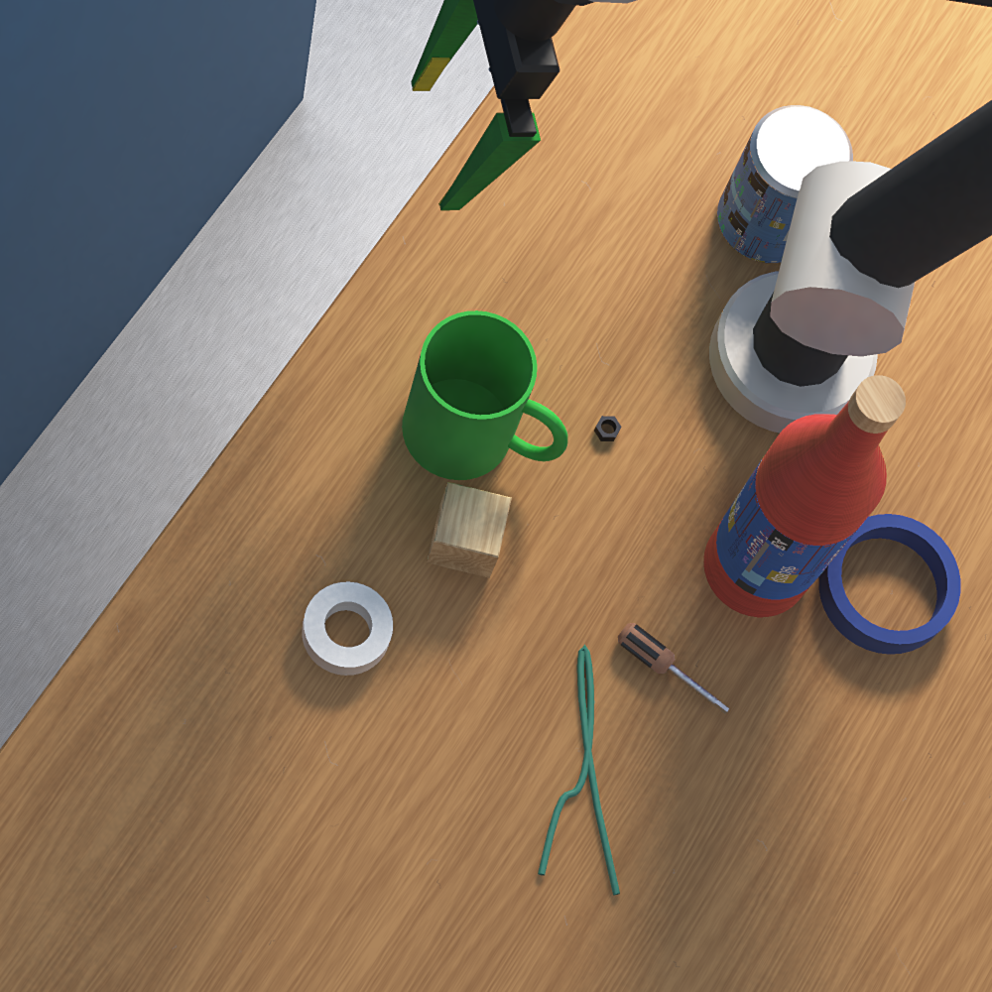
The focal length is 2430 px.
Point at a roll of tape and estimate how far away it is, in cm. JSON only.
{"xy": [931, 557], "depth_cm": 170.7}
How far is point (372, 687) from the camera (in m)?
1.629
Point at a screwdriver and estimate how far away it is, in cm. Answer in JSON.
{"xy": [660, 659], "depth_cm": 164.7}
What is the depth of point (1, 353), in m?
2.238
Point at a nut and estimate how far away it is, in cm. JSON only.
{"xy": [610, 422], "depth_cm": 171.7}
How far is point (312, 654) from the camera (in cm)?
162.0
